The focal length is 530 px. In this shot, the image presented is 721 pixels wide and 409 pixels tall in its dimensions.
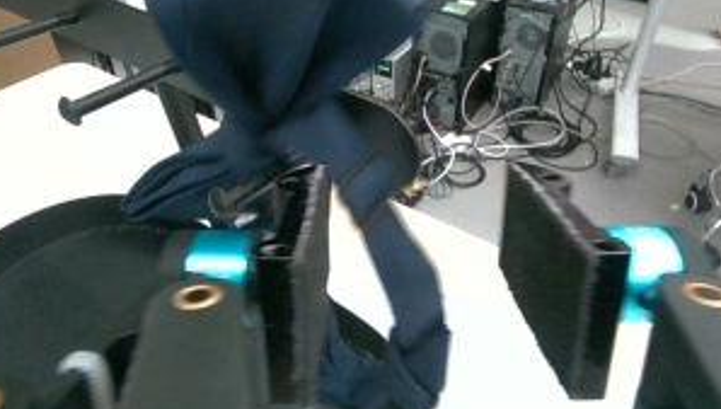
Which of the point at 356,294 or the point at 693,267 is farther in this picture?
the point at 356,294

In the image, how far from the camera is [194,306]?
0.07m

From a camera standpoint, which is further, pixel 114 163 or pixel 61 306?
pixel 114 163

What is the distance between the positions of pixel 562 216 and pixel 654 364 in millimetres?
25

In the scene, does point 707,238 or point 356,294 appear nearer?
point 356,294

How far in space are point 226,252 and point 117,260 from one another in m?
0.30

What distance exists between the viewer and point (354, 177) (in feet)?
0.43

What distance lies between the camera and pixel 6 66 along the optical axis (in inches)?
66.84

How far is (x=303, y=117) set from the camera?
0.447 ft

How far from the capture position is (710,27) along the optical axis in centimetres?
148.6

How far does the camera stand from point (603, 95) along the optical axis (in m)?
1.80

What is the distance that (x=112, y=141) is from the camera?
0.46m

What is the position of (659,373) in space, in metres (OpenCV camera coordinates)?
(0.038, 0.022, 0.068)

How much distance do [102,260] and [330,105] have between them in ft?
0.90

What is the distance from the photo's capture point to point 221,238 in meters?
0.08

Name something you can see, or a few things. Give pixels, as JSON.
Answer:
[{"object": "dark blue cloth", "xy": [274, 32]}]

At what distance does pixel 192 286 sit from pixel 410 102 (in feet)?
5.11

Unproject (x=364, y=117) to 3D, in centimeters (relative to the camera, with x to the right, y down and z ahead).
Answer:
(0.1, -2.2, 13.1)
